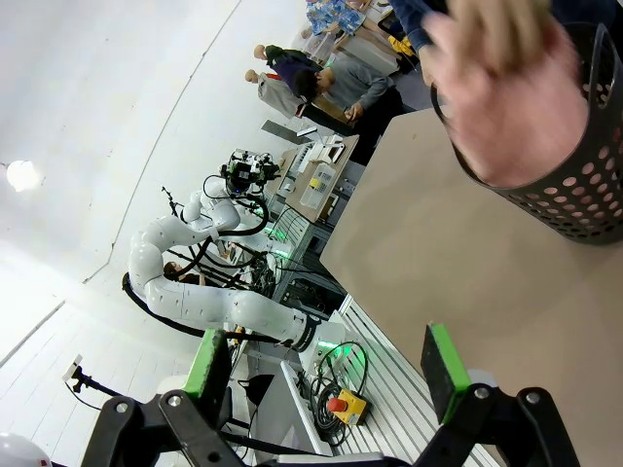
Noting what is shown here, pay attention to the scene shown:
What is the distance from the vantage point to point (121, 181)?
3521mm

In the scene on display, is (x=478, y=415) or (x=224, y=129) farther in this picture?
(x=224, y=129)

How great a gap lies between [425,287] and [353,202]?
59.5 cm

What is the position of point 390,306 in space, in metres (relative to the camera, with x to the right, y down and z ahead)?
(0.171, 0.147, 0.751)

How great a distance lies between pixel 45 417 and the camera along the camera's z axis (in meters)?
1.405

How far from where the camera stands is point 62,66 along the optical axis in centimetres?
290.7

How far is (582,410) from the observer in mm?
283

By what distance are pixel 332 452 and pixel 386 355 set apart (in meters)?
0.335

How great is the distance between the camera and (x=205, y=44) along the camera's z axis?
3.292m

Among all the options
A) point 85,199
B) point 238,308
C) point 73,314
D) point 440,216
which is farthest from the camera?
point 85,199

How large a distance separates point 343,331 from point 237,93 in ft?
10.479

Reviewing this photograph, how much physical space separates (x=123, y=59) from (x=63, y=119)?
957mm

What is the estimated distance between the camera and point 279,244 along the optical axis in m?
2.186

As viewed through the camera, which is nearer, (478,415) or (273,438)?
(478,415)

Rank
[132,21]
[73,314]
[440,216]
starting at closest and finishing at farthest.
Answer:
[440,216], [73,314], [132,21]

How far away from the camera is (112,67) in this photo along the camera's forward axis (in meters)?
3.103

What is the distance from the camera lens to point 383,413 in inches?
31.69

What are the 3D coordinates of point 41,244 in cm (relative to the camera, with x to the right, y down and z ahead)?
(-330.7, 5.7, 339.2)

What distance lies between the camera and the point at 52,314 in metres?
2.379

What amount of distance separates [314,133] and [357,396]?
2.792 meters

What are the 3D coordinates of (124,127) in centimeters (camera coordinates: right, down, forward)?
(-207.3, -123.3, 335.5)

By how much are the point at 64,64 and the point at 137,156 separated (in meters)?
1.482

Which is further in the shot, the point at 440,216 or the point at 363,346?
the point at 363,346
